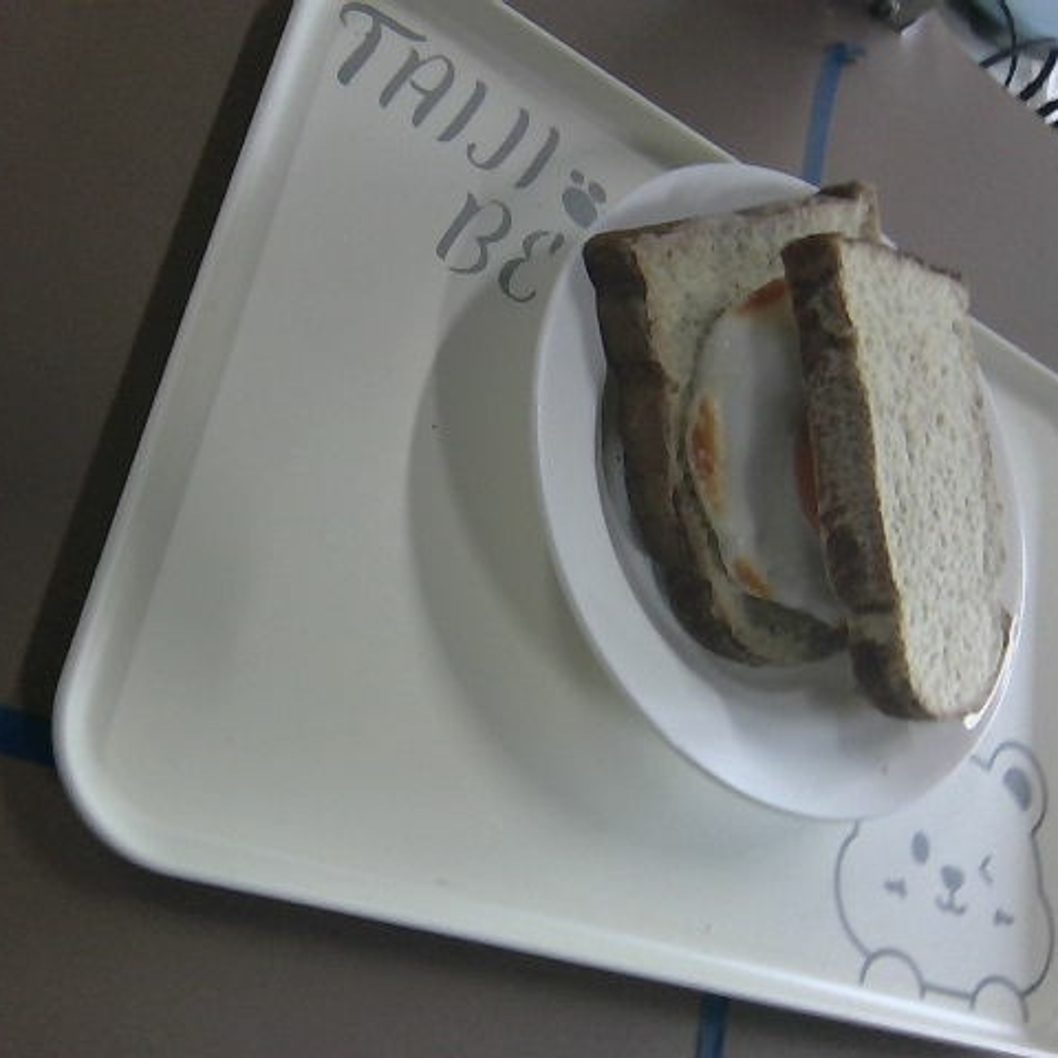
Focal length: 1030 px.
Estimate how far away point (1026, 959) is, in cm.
36.0
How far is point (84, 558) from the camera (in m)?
0.23
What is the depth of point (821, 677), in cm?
31.2
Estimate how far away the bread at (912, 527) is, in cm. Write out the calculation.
Physical span: about 13.1 cm
Edge pixels: (873, 243), (938, 717)
Span in the image = sqrt((938 - 873)^2 + (717 - 243)^2) = 478 px
Depth = focal length * physical span / span in the image = 1030 * 13.1 / 478 = 28.2 cm
